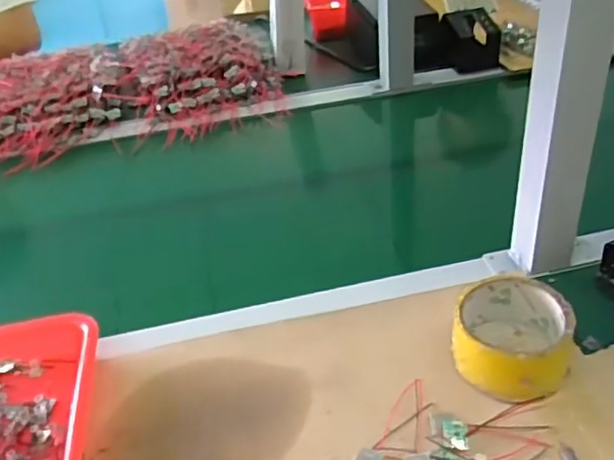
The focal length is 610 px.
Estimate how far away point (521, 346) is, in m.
0.441
